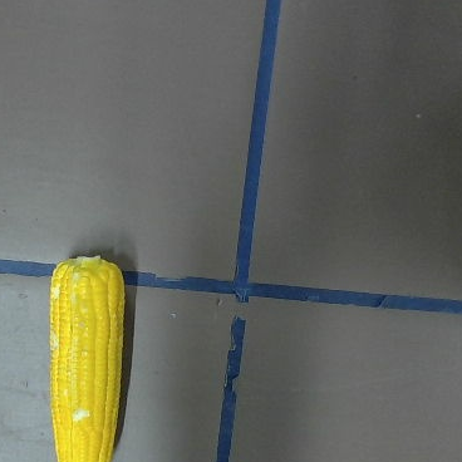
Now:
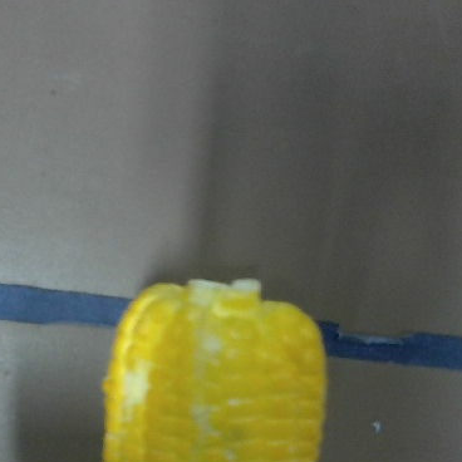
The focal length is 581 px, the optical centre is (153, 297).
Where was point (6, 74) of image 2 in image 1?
[21, 182]
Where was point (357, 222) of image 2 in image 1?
[160, 233]
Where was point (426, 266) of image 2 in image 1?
[189, 250]
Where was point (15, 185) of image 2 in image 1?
[26, 223]
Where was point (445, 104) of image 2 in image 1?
[192, 185]
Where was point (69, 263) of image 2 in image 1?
[47, 252]
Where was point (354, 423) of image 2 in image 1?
[164, 314]
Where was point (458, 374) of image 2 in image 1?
[207, 293]
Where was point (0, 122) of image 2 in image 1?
[19, 200]
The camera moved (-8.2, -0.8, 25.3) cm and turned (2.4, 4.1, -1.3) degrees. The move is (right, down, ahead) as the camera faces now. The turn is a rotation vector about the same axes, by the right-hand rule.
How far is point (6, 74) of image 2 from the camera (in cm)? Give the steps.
Match in image 1: (21, 182)
Lens distortion: small
Without the rotation = (21, 182) rotated by (-2.4, -4.1, 1.3) degrees = (-20, 202)
Shift in y = 202 − 74 = 128 px
Pixels from centre = 202 − 297 = -95 px
Depth = (focal length × move down − pixels from centre × move ahead) / shift = (581 × (-0.8) − (-95) × 25.3) / 128 = (-464.8 − (-2403.5)) / 128 = 1938.7 / 128 = 15.1 cm
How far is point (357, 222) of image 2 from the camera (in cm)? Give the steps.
Match in image 1: (160, 233)
Lens distortion: small
Without the rotation = (160, 233) rotated by (-2.4, -4.1, 1.3) degrees = (120, 257)
Shift in x = 120 − 357 = -237 px
Pixels from centre = 120 − 153 = -33 px
Depth = (focal length × move right − pixels from centre × move ahead) / shift = (581 × (-8.2) − (-33) × 25.3) / (-237) = (-4764.2 − (-834.9)) / (-237) = -3929.3 / (-237) = 16.6 cm
